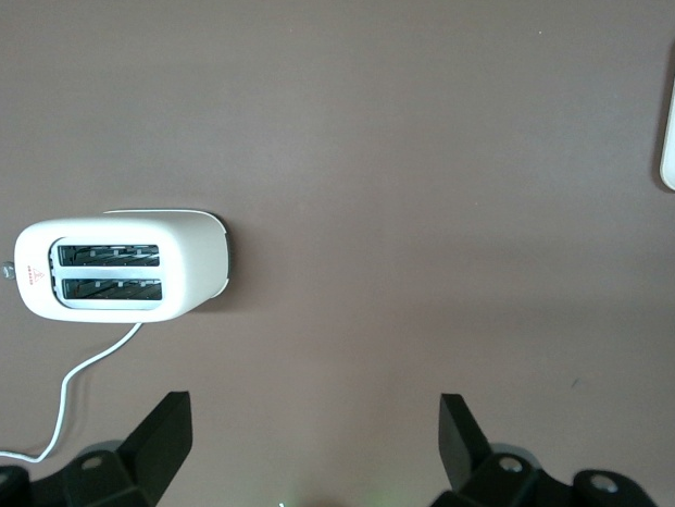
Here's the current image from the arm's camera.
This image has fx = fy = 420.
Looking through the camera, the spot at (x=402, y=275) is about 636 millimeters away.
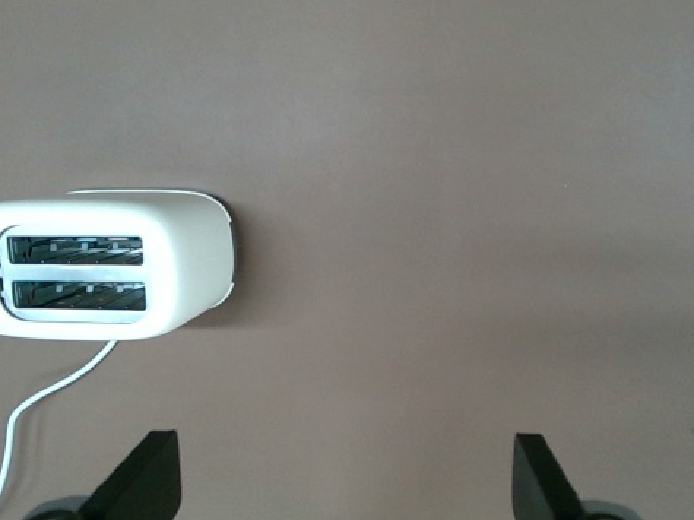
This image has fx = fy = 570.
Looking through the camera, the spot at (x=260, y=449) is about 700 millimeters away.
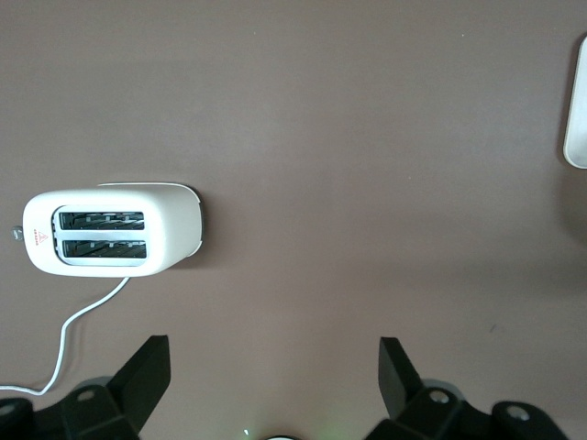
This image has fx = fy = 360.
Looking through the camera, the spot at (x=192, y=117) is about 631 millimeters away.
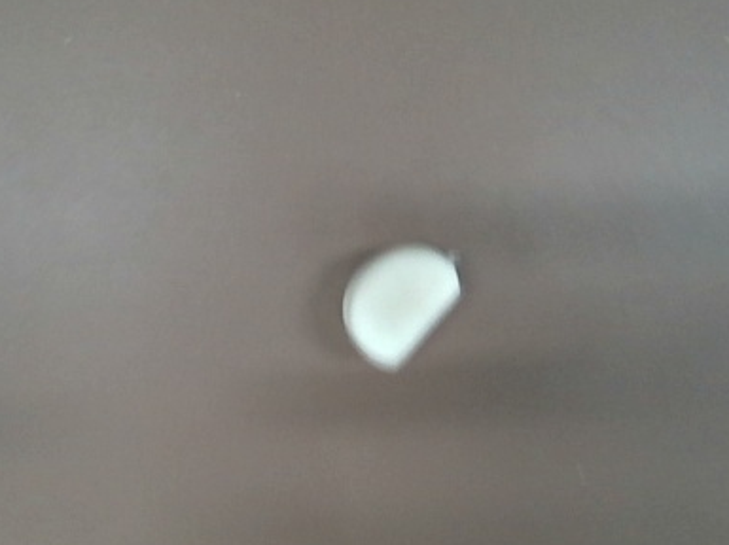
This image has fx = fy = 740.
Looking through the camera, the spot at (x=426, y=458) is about 410 millimeters away.
